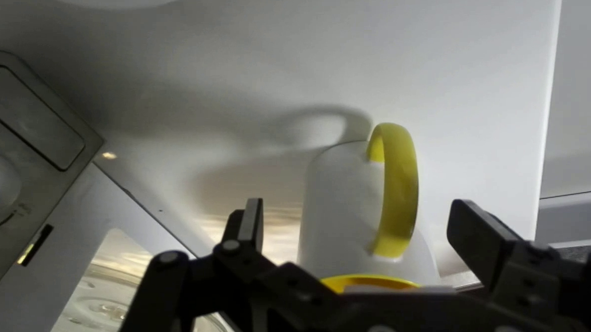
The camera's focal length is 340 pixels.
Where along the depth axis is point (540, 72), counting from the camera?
roughly 181 millimeters
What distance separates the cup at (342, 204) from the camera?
roughly 190 millimeters
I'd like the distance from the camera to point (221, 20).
roughly 177 millimeters
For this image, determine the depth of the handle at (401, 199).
roughly 154 millimeters
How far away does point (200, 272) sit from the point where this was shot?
roughly 112 millimeters
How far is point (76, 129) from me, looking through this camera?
roughly 212 millimeters
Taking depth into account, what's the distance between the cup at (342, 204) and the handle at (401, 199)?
roughly 42 millimeters
